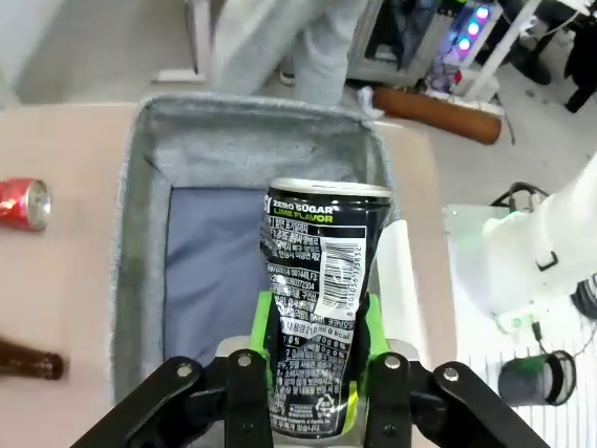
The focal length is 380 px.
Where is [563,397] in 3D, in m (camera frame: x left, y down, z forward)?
(-0.366, 0.236, 0.392)

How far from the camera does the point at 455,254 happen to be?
1.790ft

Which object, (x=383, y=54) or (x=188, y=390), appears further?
(x=383, y=54)

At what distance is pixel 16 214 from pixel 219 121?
23.2cm

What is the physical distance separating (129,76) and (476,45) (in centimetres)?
150.9

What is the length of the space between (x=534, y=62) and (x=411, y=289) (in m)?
2.291

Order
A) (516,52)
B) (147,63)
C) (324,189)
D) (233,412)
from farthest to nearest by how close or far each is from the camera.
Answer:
(516,52) > (147,63) > (324,189) > (233,412)

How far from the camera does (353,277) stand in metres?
0.128

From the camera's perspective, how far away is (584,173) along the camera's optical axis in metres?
0.320

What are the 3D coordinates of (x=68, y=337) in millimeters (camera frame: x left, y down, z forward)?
(220, 109, 308)

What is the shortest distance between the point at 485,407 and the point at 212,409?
78 mm

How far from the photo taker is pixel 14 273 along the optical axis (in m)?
0.319

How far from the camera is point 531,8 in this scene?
3.468ft

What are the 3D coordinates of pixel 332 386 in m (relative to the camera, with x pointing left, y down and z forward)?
(-0.012, 0.059, 0.130)

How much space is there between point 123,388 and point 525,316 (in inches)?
20.26

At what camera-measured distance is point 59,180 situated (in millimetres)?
368

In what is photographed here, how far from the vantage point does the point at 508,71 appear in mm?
1854

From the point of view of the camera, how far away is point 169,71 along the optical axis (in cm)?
153.4

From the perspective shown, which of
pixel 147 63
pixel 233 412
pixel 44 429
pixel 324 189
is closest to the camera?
pixel 233 412

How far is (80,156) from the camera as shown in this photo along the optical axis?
0.384 metres

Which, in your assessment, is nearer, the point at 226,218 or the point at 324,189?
the point at 324,189

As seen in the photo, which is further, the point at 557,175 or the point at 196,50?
the point at 557,175

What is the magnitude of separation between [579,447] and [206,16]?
5.232 feet
